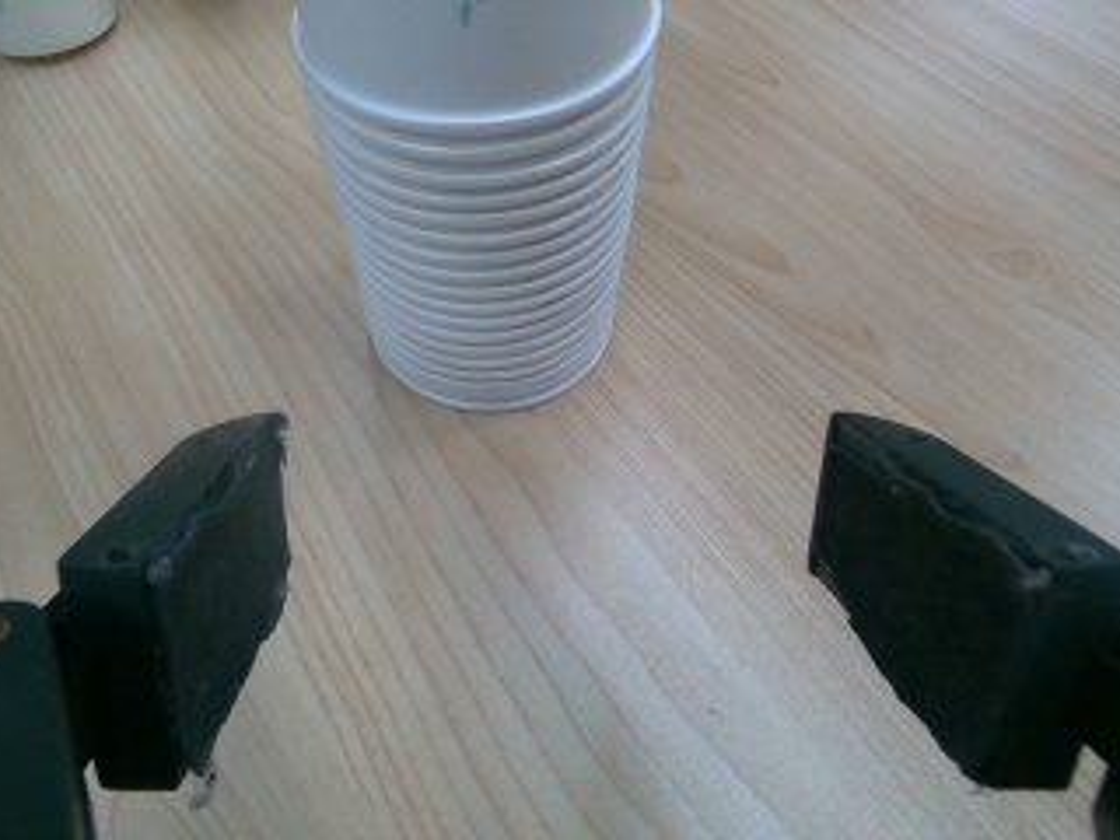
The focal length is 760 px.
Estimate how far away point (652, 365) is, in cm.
21.8
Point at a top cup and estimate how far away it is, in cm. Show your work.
Position in the image: (467, 68)
Edges: (309, 68), (631, 68)
Apparent size = 631 - 309 = 322 px
Actual size ≈ 5.8 cm
Distance from the camera = focal length · actual size / apparent size = 760 · 5.8 / 322 = 13.7 cm
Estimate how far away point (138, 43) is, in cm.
31.0
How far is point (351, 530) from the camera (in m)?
0.196
